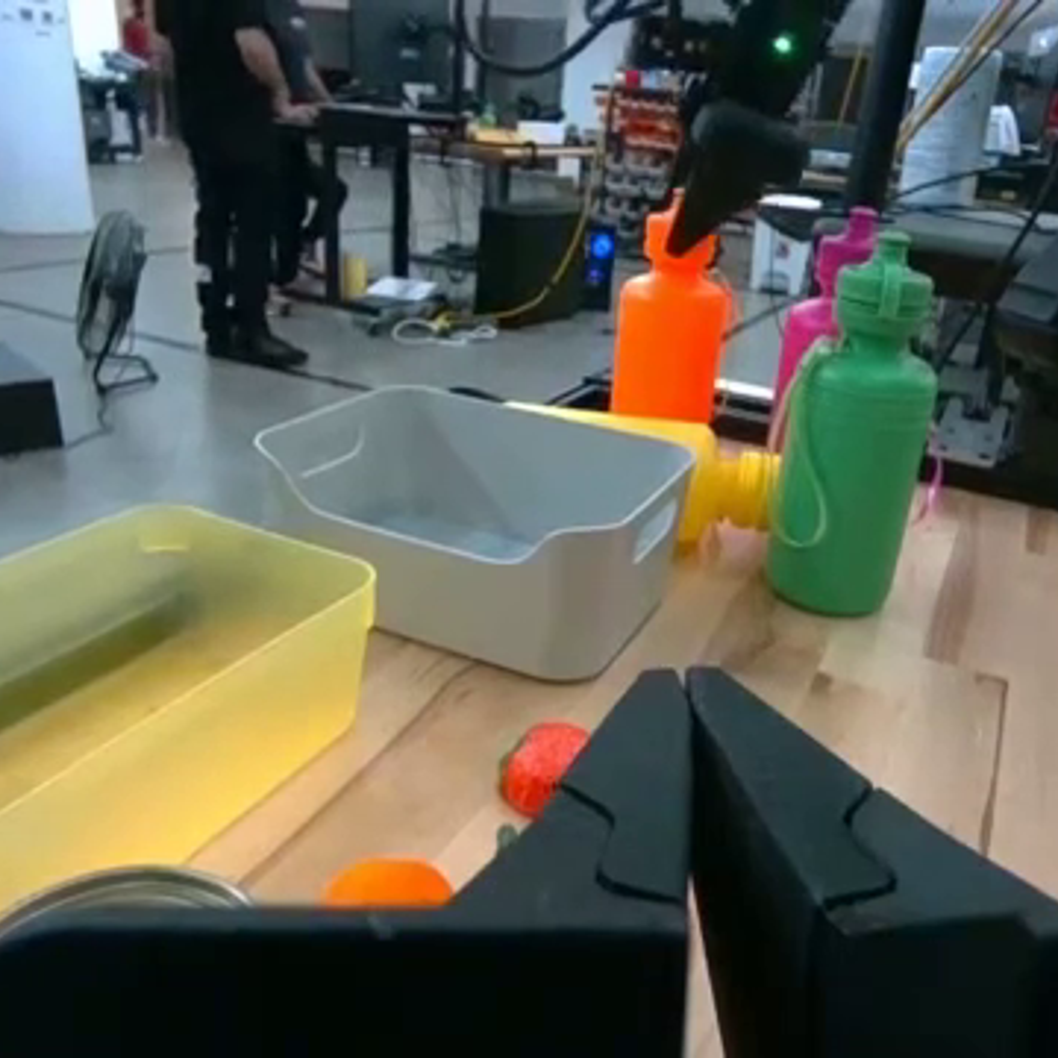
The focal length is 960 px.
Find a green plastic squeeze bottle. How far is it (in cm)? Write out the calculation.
Pixel: (862, 407)
Opposite edges: (812, 610), (904, 236)
Apparent span = √((904 - 812)² + (610 - 236)²) = 385 px
Real span ≈ 19.5 cm
Distance = focal length · real span / apparent span = 960 · 19.5 / 385 = 48.6 cm
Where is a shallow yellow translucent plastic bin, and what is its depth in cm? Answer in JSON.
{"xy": [13, 736], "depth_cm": 36.0}
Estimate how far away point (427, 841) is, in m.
0.34
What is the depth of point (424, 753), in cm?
38.1
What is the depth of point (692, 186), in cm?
56.7
